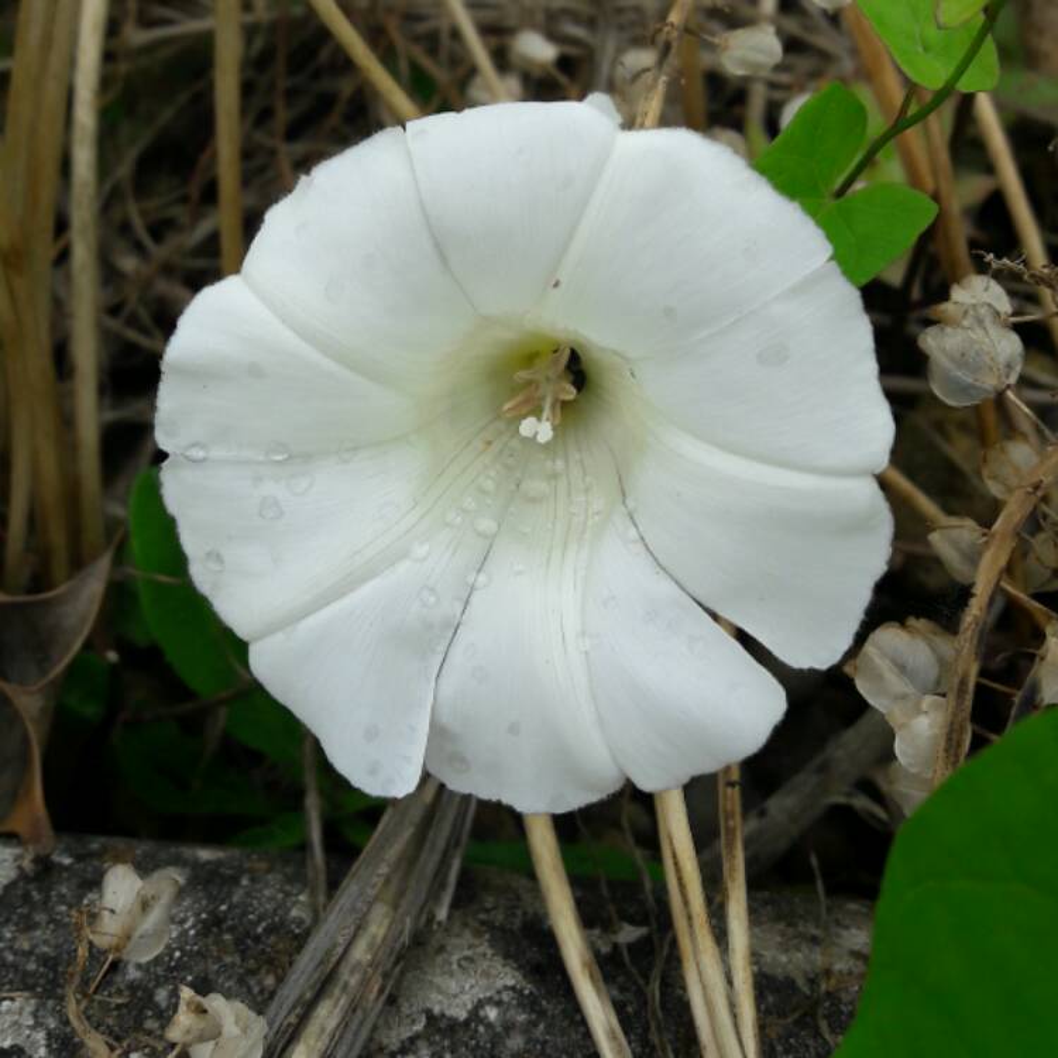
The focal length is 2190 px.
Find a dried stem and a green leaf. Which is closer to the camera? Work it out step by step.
Dried stem: at (313, 828), depth ≈ 20.4 cm
Green leaf: at (177, 600), depth ≈ 22.6 cm
Comparison: 20.4 < 22.6
Closer to the camera: dried stem
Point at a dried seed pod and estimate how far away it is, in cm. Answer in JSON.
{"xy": [972, 356], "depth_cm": 18.6}
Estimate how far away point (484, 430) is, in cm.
20.8
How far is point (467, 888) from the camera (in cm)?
20.2
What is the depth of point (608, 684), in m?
0.187
